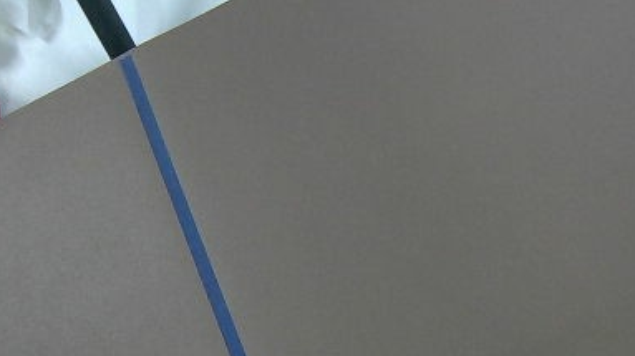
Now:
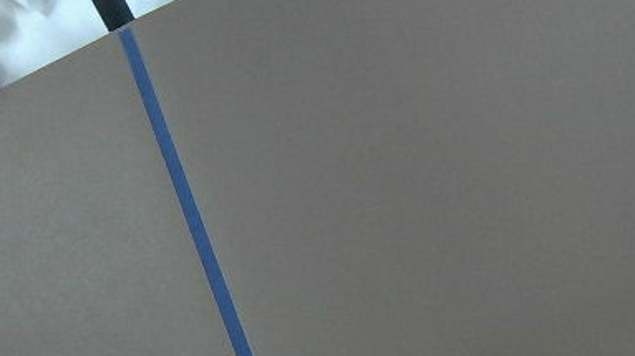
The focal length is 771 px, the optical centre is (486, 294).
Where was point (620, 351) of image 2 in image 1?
out of view
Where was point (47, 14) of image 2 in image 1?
[48, 40]
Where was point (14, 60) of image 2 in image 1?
[15, 86]
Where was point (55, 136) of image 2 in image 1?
[57, 162]
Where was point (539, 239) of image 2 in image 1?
[537, 259]
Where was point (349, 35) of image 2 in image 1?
[347, 59]
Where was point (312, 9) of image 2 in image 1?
[310, 34]
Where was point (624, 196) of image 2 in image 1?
[620, 215]
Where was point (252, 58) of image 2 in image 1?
[252, 83]
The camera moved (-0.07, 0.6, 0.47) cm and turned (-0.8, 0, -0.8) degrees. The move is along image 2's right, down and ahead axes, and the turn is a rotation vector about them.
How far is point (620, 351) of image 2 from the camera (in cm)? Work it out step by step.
Same point in image 1: out of view, so can't triangulate
Depth ~ 46.2 cm
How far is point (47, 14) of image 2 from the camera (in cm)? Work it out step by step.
Same point in image 1: (48, 40)
Lens distortion: small
With the camera's turn undone = (48, 40) rotated by (0.8, 0, 0.8) degrees = (50, 22)
Shift in y = 22 - 14 = 8 px, too small to triangulate
Depth ~ 66.8 cm
